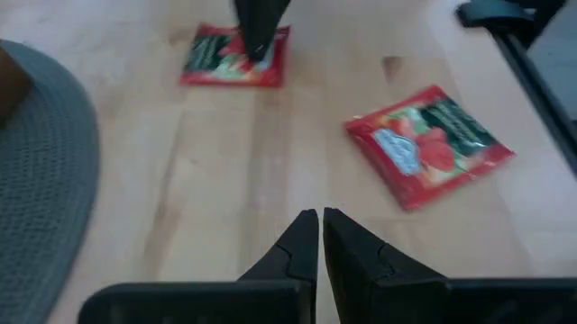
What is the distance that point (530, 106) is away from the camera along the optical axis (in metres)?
0.188

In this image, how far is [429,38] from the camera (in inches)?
9.12

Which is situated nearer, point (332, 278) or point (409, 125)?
point (332, 278)

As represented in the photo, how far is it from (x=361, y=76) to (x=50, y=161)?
0.679 feet

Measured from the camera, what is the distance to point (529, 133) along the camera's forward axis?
17.6cm

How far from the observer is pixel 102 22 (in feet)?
0.843

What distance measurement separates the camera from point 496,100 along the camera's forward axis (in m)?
0.192

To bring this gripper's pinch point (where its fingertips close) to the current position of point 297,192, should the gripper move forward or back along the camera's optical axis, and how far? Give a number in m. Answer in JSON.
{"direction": "forward", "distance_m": 0.049}

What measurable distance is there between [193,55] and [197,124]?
7.3cm

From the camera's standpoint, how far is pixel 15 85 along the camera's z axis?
19.4 cm

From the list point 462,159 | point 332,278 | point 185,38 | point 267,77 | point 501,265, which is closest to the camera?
point 332,278

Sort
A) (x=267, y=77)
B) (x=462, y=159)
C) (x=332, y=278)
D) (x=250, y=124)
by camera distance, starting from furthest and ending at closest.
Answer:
(x=267, y=77), (x=250, y=124), (x=462, y=159), (x=332, y=278)

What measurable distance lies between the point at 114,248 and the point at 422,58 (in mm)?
234

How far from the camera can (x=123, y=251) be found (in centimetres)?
14.3

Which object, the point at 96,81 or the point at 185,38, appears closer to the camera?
the point at 96,81

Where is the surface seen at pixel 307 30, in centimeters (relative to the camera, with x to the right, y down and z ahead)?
(1.4, -11.2, 24.2)

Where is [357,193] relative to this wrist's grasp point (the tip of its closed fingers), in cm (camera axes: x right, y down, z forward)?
(2.6, -0.4, 4.8)

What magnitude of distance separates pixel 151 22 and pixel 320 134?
0.626ft

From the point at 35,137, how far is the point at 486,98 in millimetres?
295

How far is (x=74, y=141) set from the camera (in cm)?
18.1

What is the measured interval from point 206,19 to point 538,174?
0.879ft

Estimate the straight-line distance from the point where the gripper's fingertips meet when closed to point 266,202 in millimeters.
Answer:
52

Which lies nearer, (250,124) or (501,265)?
(501,265)

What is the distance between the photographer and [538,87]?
19.8cm

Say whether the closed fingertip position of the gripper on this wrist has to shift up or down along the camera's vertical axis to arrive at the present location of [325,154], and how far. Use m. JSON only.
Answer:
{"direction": "up", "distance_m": 0.025}

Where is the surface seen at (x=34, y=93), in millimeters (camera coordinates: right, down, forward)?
(-182, -51, 205)

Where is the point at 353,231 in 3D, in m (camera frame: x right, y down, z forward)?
(0.018, 0.019, 0.083)
